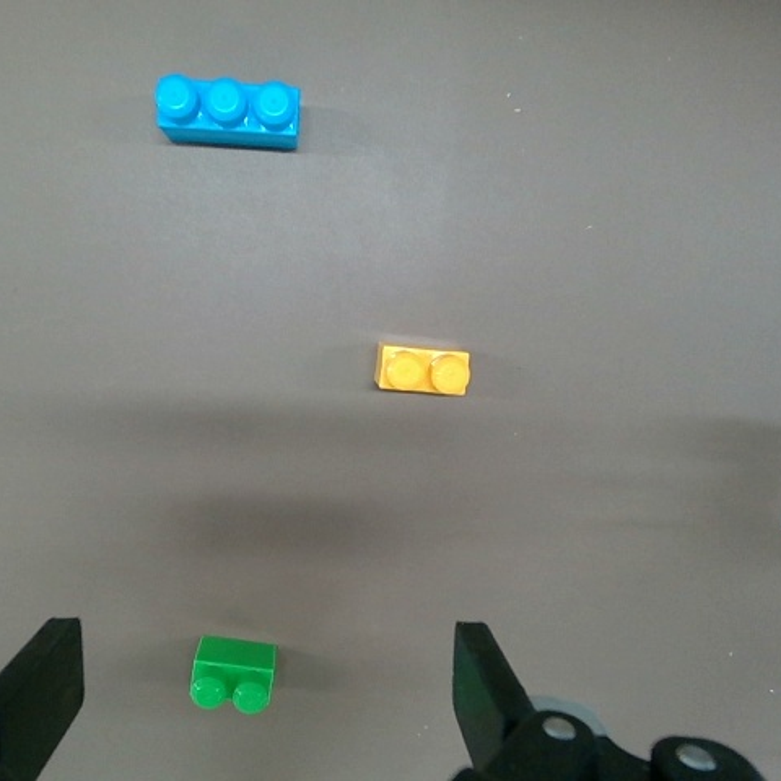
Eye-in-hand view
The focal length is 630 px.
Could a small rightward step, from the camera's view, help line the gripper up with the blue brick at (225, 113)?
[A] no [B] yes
A
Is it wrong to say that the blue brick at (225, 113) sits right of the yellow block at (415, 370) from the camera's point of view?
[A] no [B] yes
B
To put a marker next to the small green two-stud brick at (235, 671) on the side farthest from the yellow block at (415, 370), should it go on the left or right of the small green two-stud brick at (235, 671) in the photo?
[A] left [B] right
A
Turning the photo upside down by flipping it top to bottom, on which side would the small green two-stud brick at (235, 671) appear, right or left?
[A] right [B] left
B
